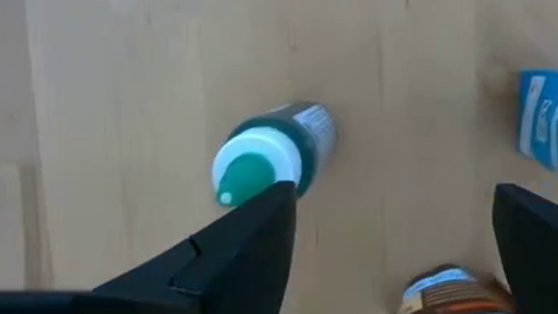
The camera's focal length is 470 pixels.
Which is nearest the camera out of the spot at (176, 277) and the spot at (267, 301)? Format: JSON
=> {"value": "spot at (176, 277)"}
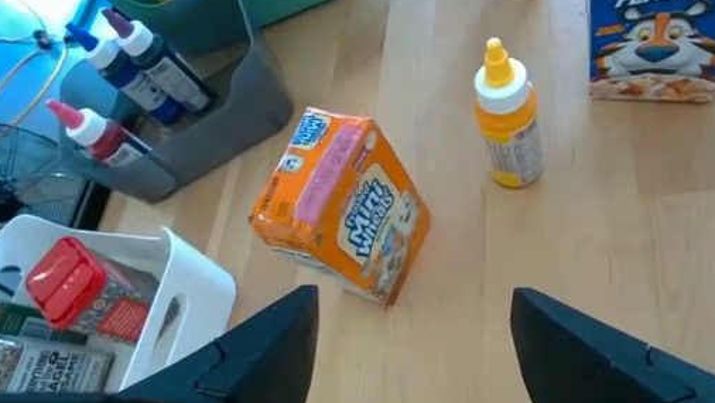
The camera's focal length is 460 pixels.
Which is nearest the camera out of the spot at (61, 156) and the spot at (630, 6)? Format: JSON
=> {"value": "spot at (630, 6)"}
